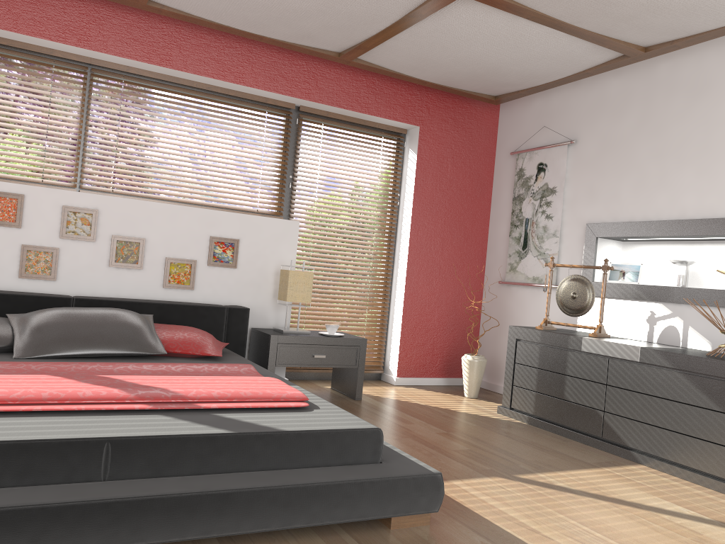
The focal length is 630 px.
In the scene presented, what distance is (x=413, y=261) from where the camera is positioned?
511 centimetres

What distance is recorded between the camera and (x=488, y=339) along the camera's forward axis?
17.5 feet

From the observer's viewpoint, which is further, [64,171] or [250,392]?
[64,171]

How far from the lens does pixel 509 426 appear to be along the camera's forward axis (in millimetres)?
3926

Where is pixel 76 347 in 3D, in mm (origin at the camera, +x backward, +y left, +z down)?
(-3084, 1403, 370)

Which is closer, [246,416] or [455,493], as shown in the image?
[246,416]

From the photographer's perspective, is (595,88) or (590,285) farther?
(595,88)

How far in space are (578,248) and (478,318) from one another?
1196 mm

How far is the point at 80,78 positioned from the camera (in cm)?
407

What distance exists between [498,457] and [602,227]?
6.45 feet

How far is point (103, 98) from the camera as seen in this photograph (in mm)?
4152

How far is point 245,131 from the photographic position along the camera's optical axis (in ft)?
15.1

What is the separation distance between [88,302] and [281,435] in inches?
85.5

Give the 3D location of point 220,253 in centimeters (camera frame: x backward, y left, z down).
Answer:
(-427, 96, -13)

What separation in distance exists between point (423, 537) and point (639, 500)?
116 centimetres

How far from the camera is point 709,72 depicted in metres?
3.77

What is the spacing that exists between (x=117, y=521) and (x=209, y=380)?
0.91 meters

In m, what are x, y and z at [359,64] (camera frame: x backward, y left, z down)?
(-4.52, 0.02, -1.49)

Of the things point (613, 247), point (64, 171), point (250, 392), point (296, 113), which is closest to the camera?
point (250, 392)

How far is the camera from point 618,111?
434cm

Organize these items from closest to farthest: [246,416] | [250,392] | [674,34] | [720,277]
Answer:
[246,416]
[250,392]
[674,34]
[720,277]

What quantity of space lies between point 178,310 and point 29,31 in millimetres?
1897

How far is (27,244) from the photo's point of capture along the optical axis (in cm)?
373
